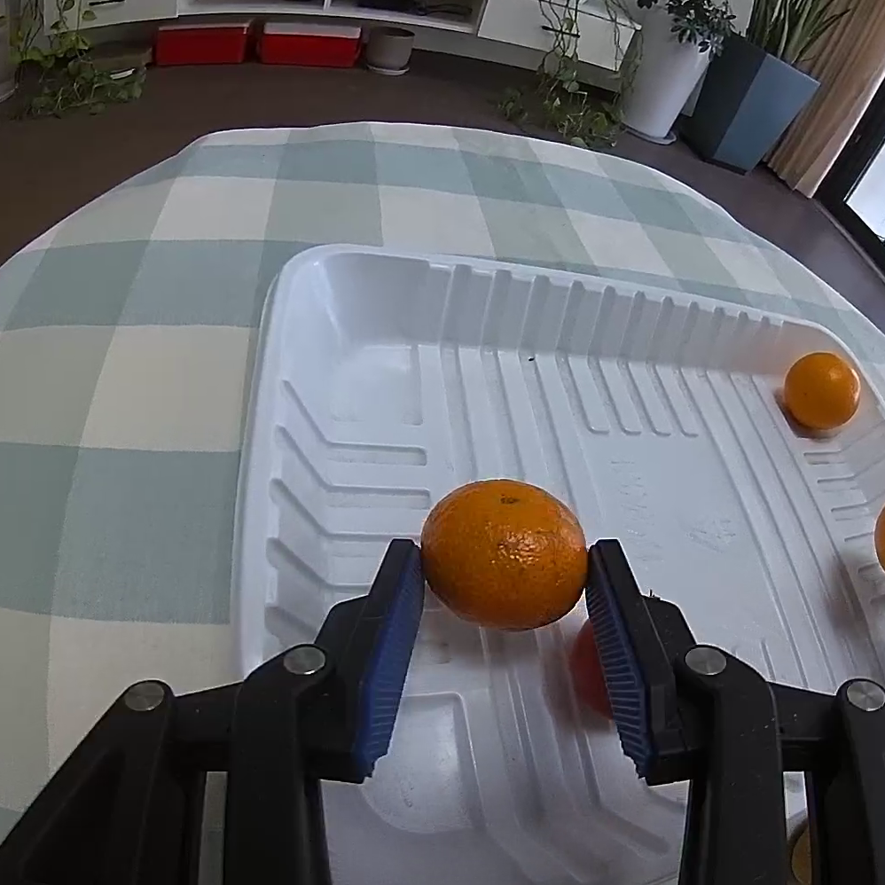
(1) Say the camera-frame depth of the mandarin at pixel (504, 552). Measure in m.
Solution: About 0.107m.
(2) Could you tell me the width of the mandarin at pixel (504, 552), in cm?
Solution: About 3.5cm.
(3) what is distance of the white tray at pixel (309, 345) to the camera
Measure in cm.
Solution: About 15.7cm.
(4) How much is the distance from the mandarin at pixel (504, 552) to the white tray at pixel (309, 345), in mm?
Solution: About 91mm.
